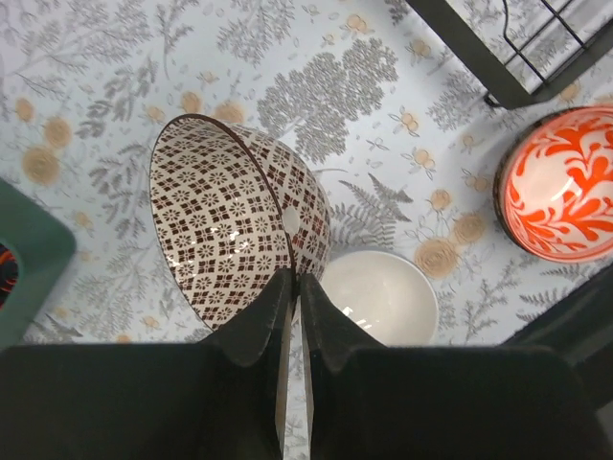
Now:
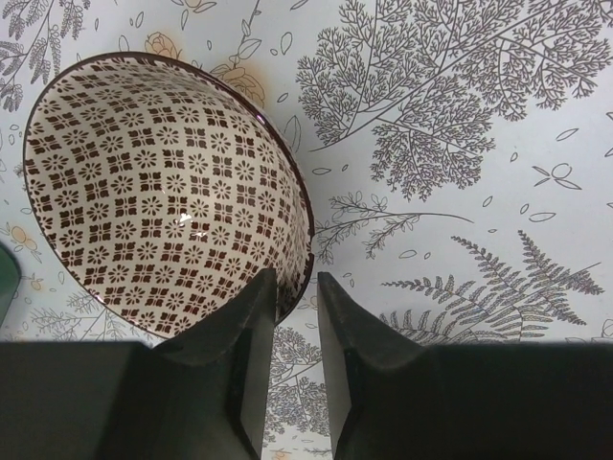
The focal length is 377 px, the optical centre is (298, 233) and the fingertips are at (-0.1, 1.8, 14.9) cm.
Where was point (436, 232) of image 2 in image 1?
[331, 179]
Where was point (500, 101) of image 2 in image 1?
[347, 113]
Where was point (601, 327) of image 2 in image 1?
[417, 221]
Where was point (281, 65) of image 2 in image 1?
[249, 103]
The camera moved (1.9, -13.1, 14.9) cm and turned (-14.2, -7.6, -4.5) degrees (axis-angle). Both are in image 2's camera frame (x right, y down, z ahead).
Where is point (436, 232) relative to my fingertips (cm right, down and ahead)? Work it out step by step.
Match in image 1: (331, 179)
Lens distortion: small
With the camera's turn undone = (331, 179) rotated by (14.2, 7.6, 4.5) degrees = (395, 81)
Parallax in y = 81 - 232 = -151 px
Pixels from centre = 81 - 233 = -152 px
Depth = (focal length · move down - pixels from centre · move ahead) / parallax = (377 · (-13.1) - (-152) · 14.9) / (-151) = (-4938.7 - (-2264.8)) / (-151) = -2673.9 / (-151) = 17.7 cm
Right of the camera = (x - centre x) · depth / focal length = (436 - 298) · 17.7 / 377 = 6.5 cm
Down from the camera = (y - centre y) · depth / focal length = (232 - 233) · 17.7 / 377 = 0.0 cm
Offset = (right, down, depth) - fingertips = (6.5, 0.0, 17.7) - (-0.1, 1.8, 14.9) = (6.6, -1.8, 2.8) cm
Between the fingers? no
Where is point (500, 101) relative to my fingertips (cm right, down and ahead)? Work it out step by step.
Match in image 1: (347, 113)
Lens distortion: small
With the camera's turn undone = (347, 113) rotated by (14.2, 7.6, 4.5) degrees = (424, 0)
Parallax in y = 0 - 101 = -101 px
Pixels from centre = 0 - 233 = -233 px
Depth = (focal length · move down - pixels from centre · move ahead) / parallax = (377 · (-13.1) - (-233) · 14.9) / (-101) = (-4938.7 - (-3471.7)) / (-101) = -1467 / (-101) = 14.5 cm
Right of the camera = (x - centre x) · depth / focal length = (500 - 298) · 14.5 / 377 = 7.8 cm
Down from the camera = (y - centre y) · depth / focal length = (101 - 233) · 14.5 / 377 = -5.1 cm
Offset = (right, down, depth) - fingertips = (7.8, -5.1, 14.5) - (-0.1, 1.8, 14.9) = (7.9, -6.9, -0.4) cm
Between the fingers? no
